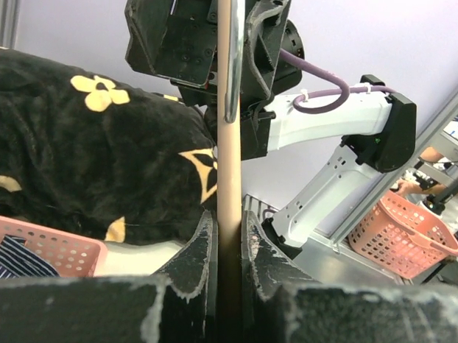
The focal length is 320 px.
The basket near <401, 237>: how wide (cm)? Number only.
24.4
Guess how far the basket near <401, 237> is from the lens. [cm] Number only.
89.2
